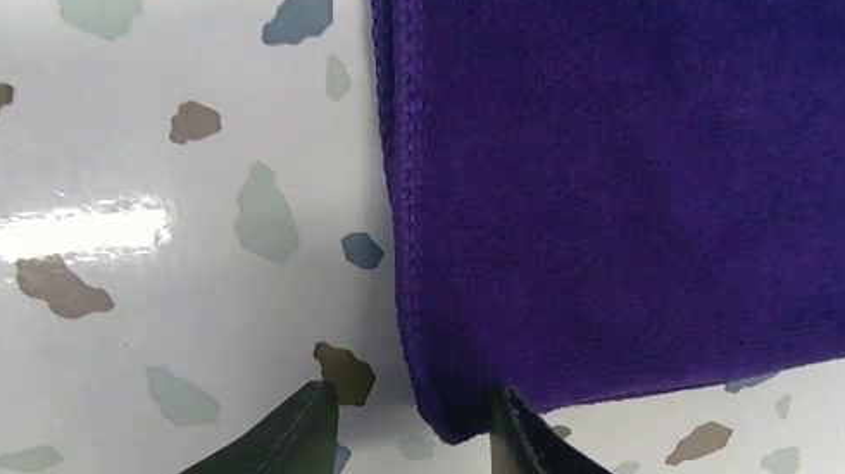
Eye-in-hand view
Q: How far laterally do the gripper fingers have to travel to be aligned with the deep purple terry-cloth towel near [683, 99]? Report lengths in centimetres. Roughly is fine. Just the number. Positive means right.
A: +6
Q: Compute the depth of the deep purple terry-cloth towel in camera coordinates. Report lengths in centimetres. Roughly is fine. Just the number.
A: 15
